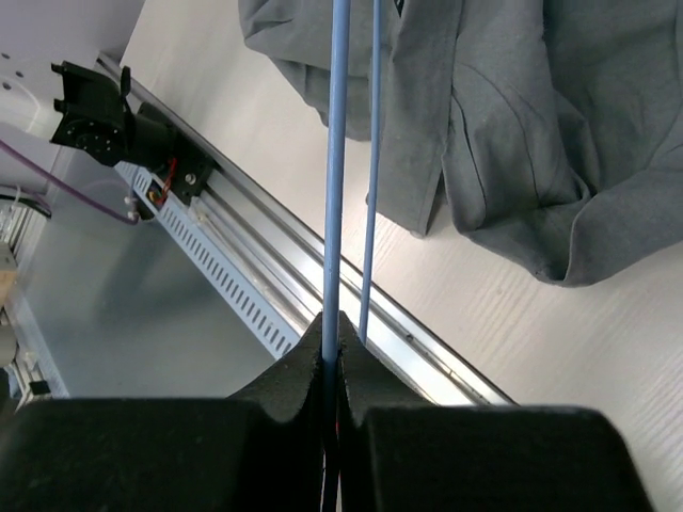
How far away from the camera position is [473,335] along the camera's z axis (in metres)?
0.326

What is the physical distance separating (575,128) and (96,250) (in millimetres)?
665

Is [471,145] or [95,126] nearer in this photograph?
[471,145]

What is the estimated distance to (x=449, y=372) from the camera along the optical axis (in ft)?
1.099

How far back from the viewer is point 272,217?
0.455 metres

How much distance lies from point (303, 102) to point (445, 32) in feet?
0.747

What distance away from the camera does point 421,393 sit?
34.6cm

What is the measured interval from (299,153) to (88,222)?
44.1 centimetres

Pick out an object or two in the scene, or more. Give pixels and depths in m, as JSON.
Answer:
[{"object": "grey shirt", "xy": [502, 117], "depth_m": 0.246}]

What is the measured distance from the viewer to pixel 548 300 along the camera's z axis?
0.299 meters

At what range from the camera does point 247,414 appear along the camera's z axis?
0.033 m

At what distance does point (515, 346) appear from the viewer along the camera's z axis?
1.012ft

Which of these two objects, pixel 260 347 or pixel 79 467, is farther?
pixel 260 347

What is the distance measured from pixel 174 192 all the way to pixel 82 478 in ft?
1.836

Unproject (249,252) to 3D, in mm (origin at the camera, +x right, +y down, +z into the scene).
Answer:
(-103, -8, 468)

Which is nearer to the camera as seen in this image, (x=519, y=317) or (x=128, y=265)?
(x=519, y=317)

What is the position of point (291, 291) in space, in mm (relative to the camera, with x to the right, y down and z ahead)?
(-51, 33, 431)

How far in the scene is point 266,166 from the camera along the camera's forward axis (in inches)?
18.42
